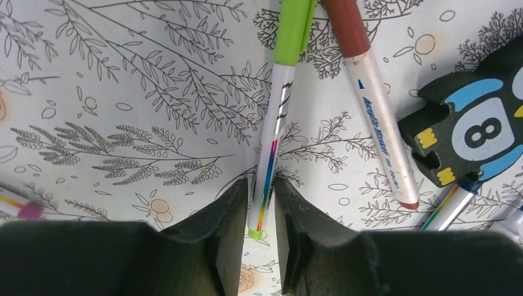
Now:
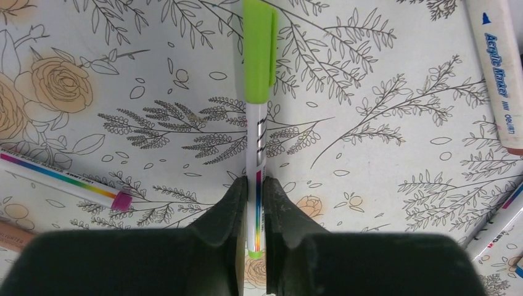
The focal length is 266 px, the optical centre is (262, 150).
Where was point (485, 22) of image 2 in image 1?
[360, 87]
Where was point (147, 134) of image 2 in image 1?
[58, 151]
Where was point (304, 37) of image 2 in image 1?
[202, 81]
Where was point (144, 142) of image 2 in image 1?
[56, 158]
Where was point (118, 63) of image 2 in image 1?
[30, 85]
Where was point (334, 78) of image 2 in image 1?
[232, 119]
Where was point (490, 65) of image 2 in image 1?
[371, 124]
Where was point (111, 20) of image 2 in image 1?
[23, 47]
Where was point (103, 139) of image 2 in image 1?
[16, 152]
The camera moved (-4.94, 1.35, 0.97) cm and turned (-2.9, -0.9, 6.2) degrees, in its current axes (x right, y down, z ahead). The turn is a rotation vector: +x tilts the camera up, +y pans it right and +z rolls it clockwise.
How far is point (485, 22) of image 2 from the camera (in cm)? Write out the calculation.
Same point in image 1: (360, 87)
Lens distortion: small
Corrected for the turn = (360, 87) rotated by (2.9, 0.9, -6.2) degrees = (358, 61)
Disparity in x = 358 - 485 = -127 px
Pixels from centre = 358 - 262 = 96 px
Depth = (focal length × move right - pixels from centre × move ahead) / disparity = (266 × (-4.94) - 96 × 0.97) / (-127) = (-1314.04 - 93.12) / (-127) = -1407.16 / (-127) = 11.1 cm
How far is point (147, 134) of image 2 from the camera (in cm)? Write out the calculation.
Same point in image 1: (58, 151)
Lens distortion: small
Corrected for the turn = (58, 151) rotated by (2.9, 0.9, -6.2) degrees = (65, 159)
Disparity in x = 65 - 147 = -82 px
Pixels from centre = 65 - 262 = -197 px
Depth = (focal length × move right - pixels from centre × move ahead) / disparity = (266 × (-4.94) - (-197) × 0.97) / (-82) = (-1314.04 - (-191.09)) / (-82) = -1122.95 / (-82) = 13.7 cm
